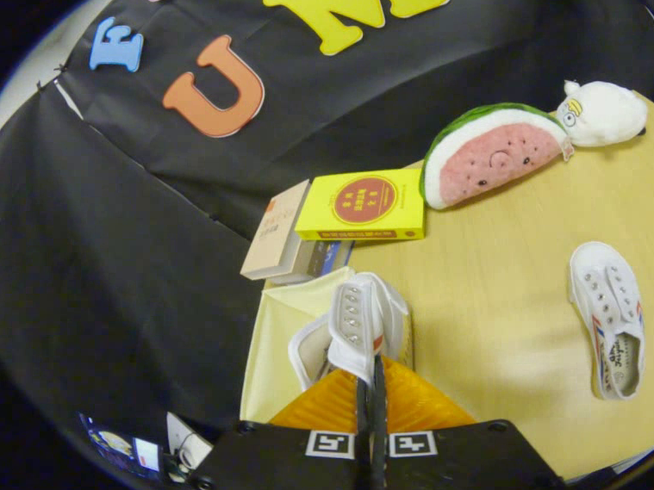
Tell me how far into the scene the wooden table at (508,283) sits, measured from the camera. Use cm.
33.1 centimetres
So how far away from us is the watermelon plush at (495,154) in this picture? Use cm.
37.0 centimetres
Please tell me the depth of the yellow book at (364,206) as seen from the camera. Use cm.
54.4 centimetres
